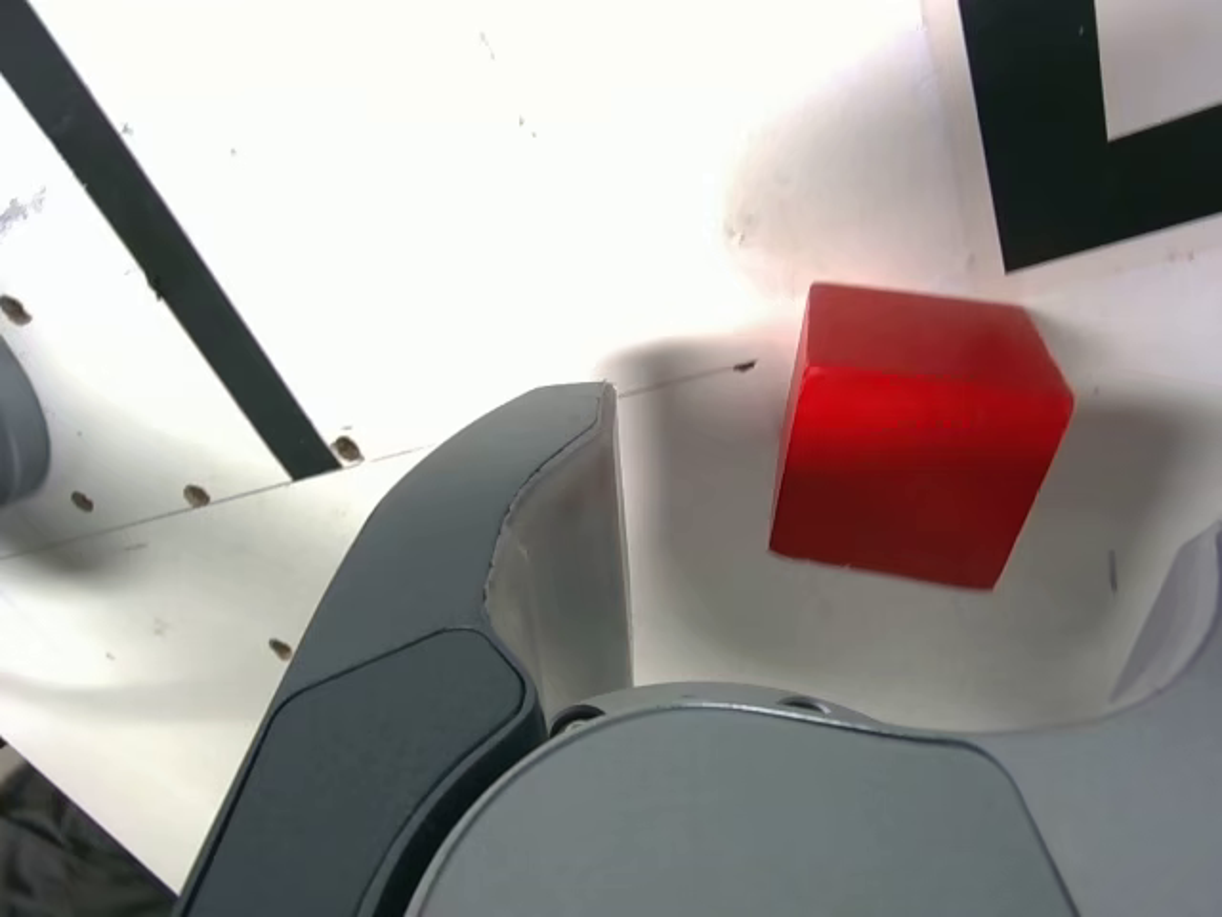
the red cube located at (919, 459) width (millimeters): 40
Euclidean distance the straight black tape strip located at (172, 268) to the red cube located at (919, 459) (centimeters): 18
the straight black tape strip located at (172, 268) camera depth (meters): 0.19
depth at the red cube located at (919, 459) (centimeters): 12
